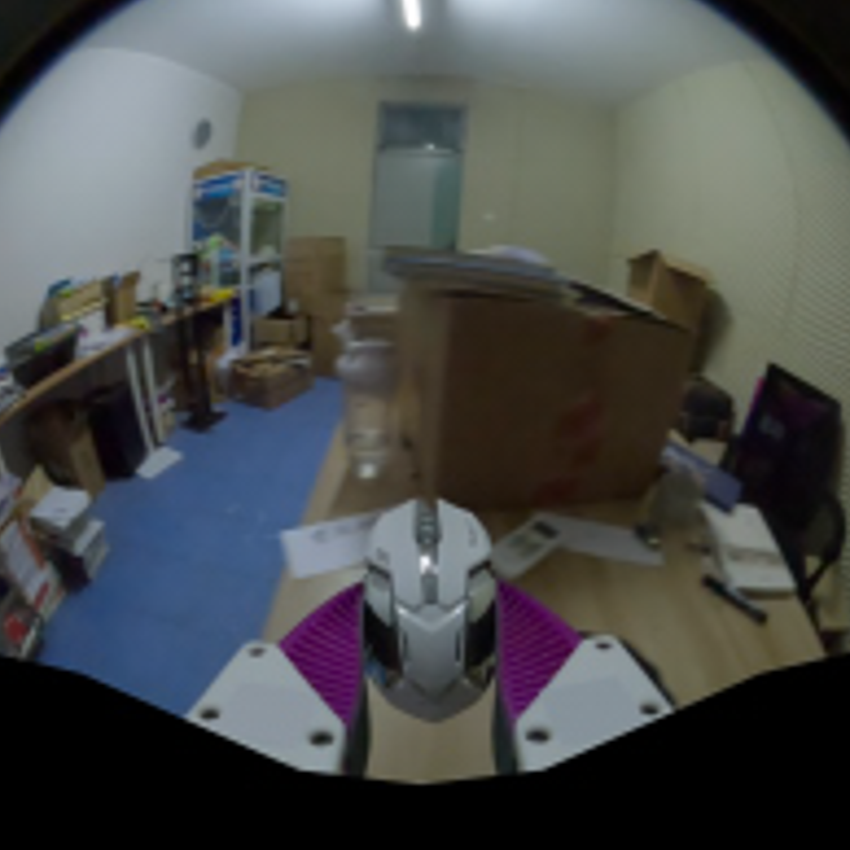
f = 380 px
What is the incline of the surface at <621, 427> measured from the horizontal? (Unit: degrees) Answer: 90
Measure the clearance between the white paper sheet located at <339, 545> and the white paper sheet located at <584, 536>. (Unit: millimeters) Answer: 245
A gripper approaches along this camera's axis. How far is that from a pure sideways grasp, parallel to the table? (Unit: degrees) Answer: 26
